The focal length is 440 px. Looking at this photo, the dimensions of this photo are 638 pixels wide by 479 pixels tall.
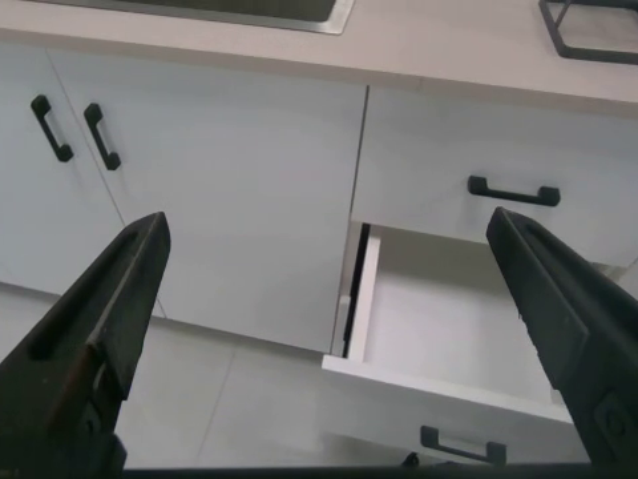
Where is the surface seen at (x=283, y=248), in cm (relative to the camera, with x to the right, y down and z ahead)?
(-5.9, 1.3, 70.2)

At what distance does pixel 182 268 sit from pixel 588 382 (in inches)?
30.56

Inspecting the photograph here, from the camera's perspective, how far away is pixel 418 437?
22.67 inches

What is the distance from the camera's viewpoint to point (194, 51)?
44.8 cm

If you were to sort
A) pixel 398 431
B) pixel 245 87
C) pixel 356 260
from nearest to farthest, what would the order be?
pixel 245 87 < pixel 398 431 < pixel 356 260

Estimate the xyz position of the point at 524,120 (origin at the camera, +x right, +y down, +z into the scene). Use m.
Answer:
(0.210, -0.123, 0.458)

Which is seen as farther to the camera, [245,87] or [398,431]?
[398,431]

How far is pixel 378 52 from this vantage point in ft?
1.517

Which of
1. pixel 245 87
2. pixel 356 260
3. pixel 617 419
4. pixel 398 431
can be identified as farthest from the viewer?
pixel 356 260

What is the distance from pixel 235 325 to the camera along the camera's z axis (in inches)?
36.63

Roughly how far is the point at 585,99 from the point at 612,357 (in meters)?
0.432

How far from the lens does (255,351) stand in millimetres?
1073

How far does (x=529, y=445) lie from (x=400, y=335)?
23.9 centimetres

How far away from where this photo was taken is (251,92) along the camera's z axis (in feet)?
1.607

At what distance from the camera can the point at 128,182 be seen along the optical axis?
0.649 m

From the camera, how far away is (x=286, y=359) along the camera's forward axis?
106.6 cm

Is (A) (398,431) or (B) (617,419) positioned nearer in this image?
(B) (617,419)

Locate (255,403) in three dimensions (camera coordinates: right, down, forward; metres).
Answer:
(-0.149, 0.378, 0.997)

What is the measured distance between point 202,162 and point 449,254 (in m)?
0.480

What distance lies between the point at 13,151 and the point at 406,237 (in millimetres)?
672

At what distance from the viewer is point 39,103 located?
1.783 ft

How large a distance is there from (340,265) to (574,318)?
2.033 feet
